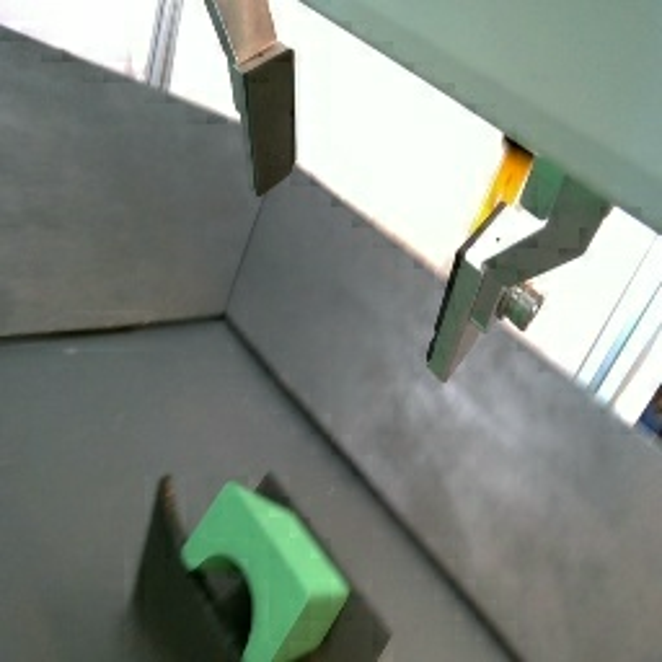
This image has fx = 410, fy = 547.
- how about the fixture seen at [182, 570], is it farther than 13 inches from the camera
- no
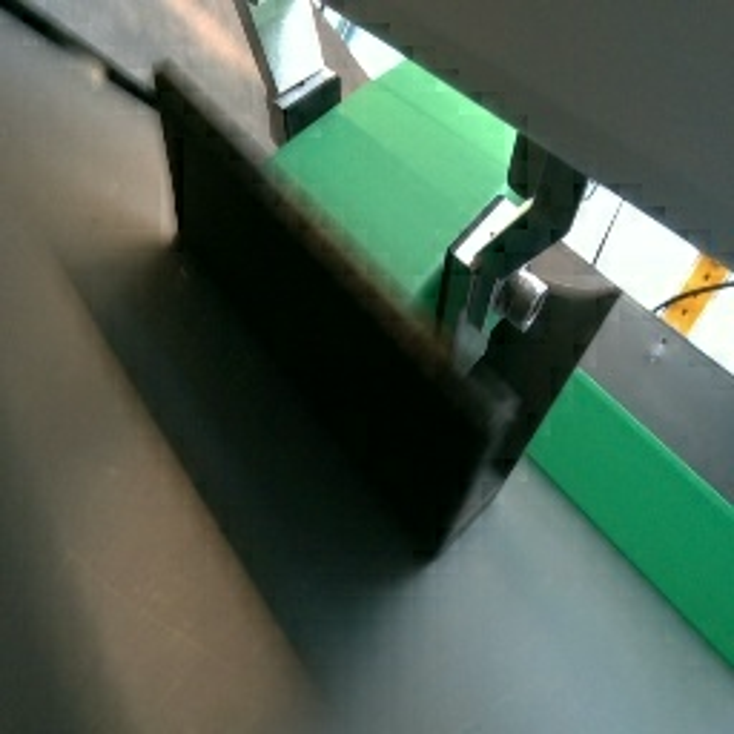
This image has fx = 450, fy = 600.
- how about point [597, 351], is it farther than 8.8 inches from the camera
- yes
